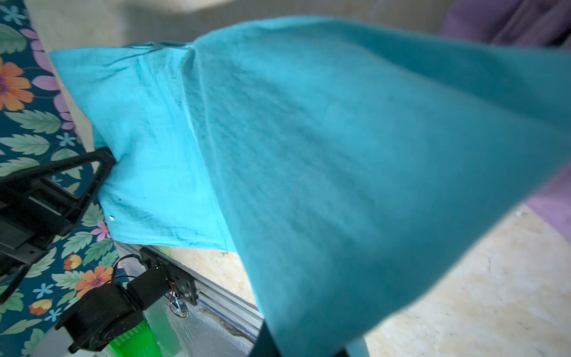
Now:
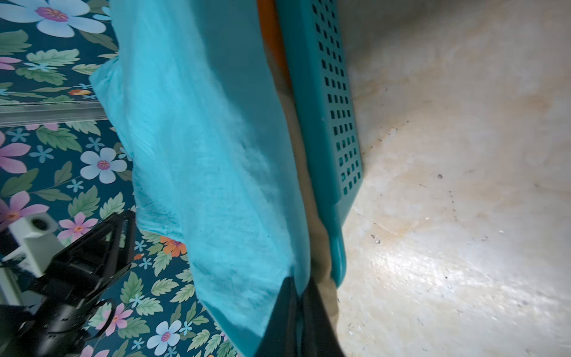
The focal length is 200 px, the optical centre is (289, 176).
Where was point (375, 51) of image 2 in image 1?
out of view
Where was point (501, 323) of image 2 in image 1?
out of view
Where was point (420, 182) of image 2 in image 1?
out of view
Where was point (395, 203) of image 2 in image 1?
out of view
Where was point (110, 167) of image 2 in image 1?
out of view
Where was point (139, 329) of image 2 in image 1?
out of view
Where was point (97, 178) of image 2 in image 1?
out of view
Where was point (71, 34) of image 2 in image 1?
out of view
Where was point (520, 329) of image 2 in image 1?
out of view
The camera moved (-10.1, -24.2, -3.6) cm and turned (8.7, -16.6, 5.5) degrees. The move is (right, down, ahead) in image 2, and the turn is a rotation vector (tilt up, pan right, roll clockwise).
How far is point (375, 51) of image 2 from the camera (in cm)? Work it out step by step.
In image 1: out of view, so can't triangulate
Depth by eye ≈ 16.7 cm
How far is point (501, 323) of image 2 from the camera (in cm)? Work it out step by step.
In image 1: out of view, so can't triangulate
Depth by eye ≈ 15.6 cm
